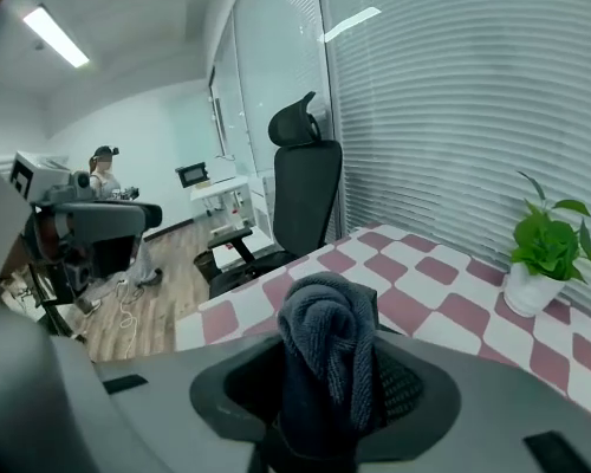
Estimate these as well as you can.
1. For this image, is point (344,258) less than 19 cm away from the camera? True or false?
false
2. checking depth order, point (253,156) or the cloth near (328,326) nearer the camera? Answer in a sentence.
Between point (253,156) and the cloth near (328,326), the one that comes first in depth is the cloth near (328,326).
3. I need to know: is point (478,175) nearer the camera than point (174,226) is? True or false?
true
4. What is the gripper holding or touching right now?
A dark, bunched-up fabric
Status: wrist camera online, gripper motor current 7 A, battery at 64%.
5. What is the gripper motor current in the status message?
7 A
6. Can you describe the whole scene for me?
This is an indoor room with white walls, a wood-look floor and a glass partition with blinds. A table with a checkered covering stands in front of the partition, and an office chair is next to it. Robotic equipment and a person wearing something on their head are in the background on the left.
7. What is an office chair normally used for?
It is used for sitting on, usually while working at a desk.
